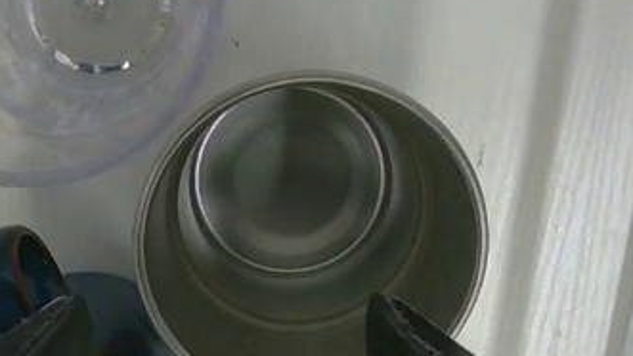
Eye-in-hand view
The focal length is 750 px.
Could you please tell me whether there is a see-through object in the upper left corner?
Yes, there is.
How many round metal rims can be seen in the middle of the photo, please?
There are two round metal rims.
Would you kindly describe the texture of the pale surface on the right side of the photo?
Wood-like grain with grooves
Tell me how much farther the gripper must advance to line up with the upright tan metallic cup at pixel (310, 240). (in mm)
70 mm.
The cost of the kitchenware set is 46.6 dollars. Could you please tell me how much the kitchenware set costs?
46.6 dollars
